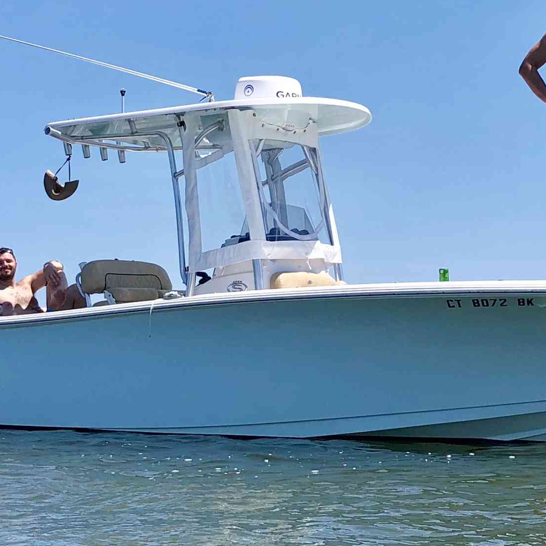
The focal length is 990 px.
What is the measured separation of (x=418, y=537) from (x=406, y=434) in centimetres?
235

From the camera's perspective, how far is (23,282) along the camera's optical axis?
8.79m

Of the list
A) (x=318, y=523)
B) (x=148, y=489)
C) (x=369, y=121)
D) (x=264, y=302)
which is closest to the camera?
(x=318, y=523)

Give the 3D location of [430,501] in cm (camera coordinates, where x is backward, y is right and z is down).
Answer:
(-508, 80, 117)

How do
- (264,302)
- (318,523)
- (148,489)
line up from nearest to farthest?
(318,523) → (148,489) → (264,302)

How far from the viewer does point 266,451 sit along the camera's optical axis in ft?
21.6

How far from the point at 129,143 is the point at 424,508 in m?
4.71

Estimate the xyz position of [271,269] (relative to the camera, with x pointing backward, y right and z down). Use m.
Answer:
(-7.36, -0.01, -0.03)

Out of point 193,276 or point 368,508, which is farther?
point 193,276

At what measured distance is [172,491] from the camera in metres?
5.44

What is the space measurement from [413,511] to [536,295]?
179cm

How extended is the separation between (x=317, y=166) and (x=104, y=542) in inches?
170

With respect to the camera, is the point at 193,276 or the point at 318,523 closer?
the point at 318,523

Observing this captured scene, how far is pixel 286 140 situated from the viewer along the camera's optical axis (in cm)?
778

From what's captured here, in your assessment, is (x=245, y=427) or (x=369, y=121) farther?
(x=369, y=121)

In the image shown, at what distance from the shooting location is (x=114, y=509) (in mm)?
5018

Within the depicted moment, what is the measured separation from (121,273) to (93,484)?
267 cm

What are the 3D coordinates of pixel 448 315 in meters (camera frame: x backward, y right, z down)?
(-6.23, 1.10, 0.27)

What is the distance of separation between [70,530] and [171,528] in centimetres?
46

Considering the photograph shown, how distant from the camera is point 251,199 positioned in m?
7.47

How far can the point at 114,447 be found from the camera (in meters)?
7.00

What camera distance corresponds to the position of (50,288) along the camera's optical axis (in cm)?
834

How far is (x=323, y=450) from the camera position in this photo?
259 inches
